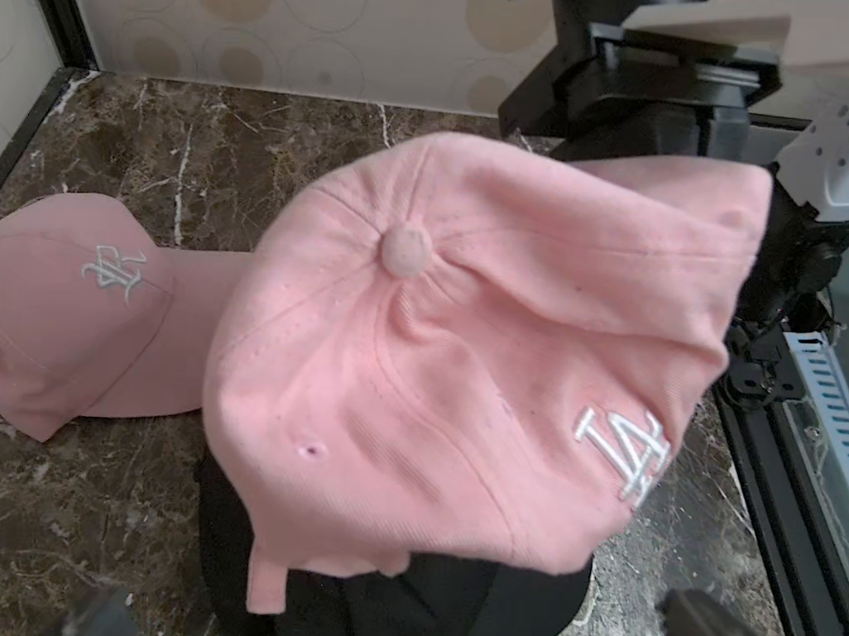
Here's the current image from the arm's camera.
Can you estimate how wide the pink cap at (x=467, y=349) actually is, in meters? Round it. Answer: Something like 0.11 meters.
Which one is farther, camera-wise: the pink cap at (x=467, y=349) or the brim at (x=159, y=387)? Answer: the brim
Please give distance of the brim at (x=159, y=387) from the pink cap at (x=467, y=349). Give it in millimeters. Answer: Around 359 millimeters.
